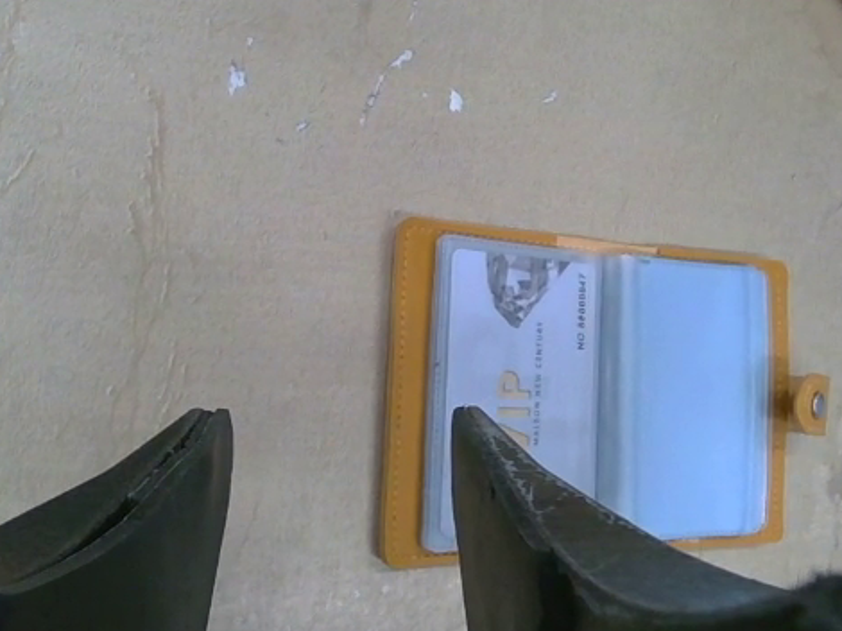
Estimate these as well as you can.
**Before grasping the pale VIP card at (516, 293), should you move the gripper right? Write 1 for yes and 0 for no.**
1

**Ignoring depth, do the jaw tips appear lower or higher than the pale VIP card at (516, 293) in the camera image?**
lower

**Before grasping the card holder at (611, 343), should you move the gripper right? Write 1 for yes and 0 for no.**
1

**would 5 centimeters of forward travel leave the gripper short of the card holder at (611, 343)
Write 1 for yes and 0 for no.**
1

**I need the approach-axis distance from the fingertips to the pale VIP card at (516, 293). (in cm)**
8.1 centimeters

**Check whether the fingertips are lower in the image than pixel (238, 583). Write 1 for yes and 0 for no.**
0

